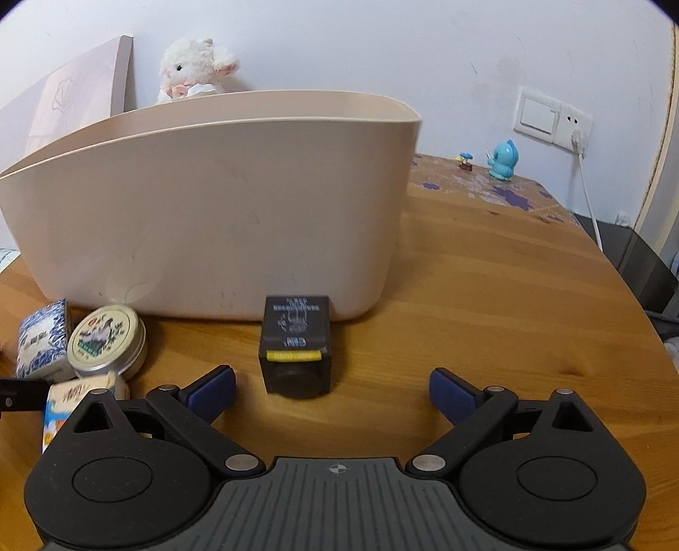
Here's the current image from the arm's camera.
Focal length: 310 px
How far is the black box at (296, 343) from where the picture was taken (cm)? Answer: 14 cm
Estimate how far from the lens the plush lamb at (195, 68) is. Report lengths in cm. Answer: 38 cm
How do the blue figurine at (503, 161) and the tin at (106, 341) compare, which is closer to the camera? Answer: The tin
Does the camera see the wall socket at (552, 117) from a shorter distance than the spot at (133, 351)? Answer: No
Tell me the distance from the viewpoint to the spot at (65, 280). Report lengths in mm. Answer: 153 mm
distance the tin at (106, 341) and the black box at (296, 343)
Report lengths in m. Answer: 0.11 m
